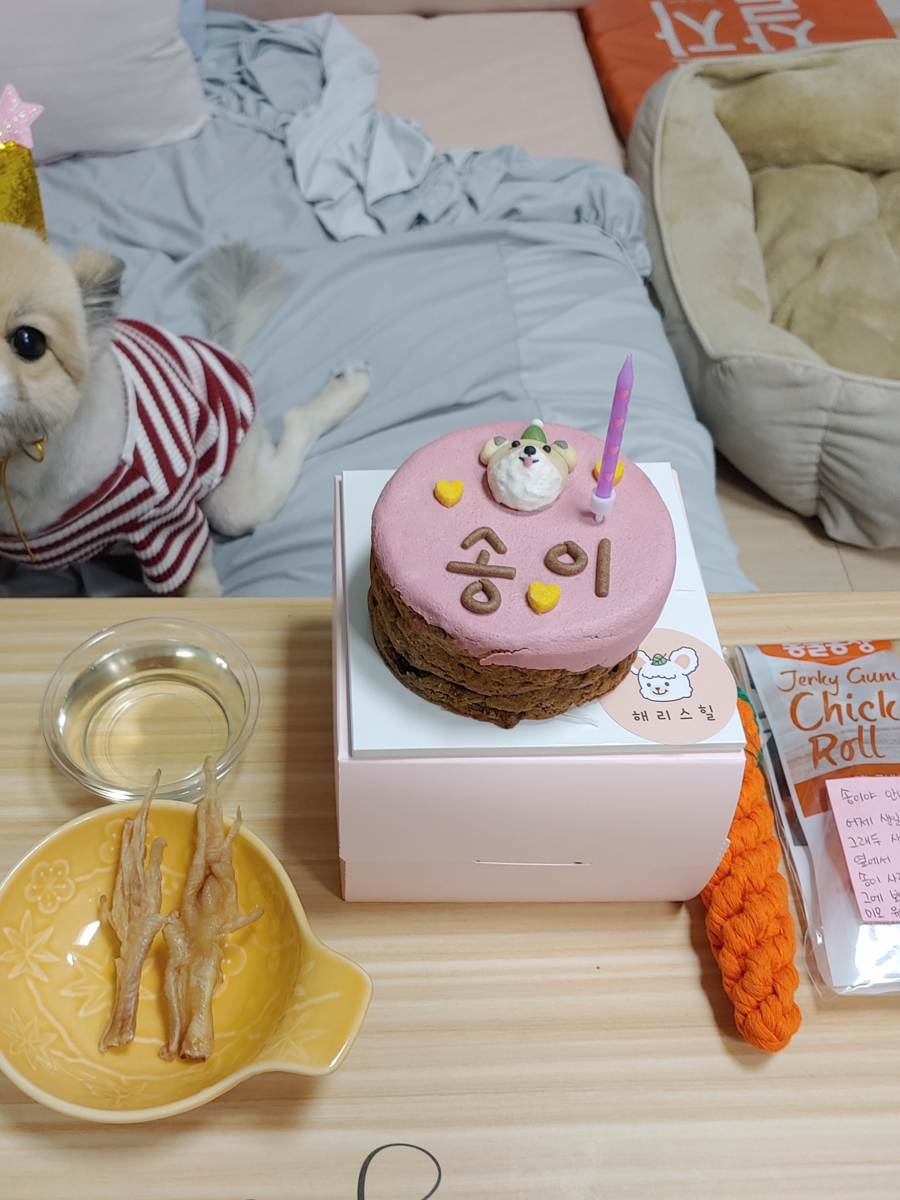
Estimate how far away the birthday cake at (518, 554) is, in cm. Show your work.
Edge pixels: (370, 572), (674, 572)
Physical size ≈ 11.5 cm
Size in pixels = 674 - 370 = 304 px
Focal length ≈ 1160 px
Depth = focal length * physical size / size in pixels = 1160 * 11.5 / 304 = 43.9 cm
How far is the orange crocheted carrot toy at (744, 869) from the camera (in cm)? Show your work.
Edge pixels: (740, 695), (795, 1030)
Physical size ≈ 15.4 cm
Size in pixels = sqrt((795 - 740)^2 + (1030 - 695)^2) = 339 px
Depth = focal length * physical size / size in pixels = 1160 * 15.4 / 339 = 52.7 cm
